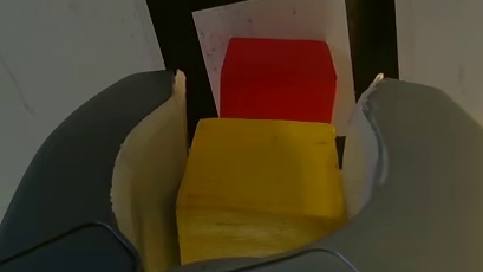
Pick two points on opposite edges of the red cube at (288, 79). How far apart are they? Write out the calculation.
True span: about 4.0 cm
Opposite edges: (221, 75), (336, 82)
Span in the image = sqrt((336 - 221)^2 + (82 - 75)^2) = 115 px
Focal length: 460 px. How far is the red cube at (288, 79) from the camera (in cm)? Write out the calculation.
Depth = focal length * true span / span in the image = 460 * 4.0 / 115 = 16.0 cm
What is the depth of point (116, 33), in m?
0.206
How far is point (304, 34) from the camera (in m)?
0.192
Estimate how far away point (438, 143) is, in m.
0.085
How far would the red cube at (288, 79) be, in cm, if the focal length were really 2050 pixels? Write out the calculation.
Depth = focal length * true span / span in the image = 2050 * 4.0 / 115 = 71.3 cm
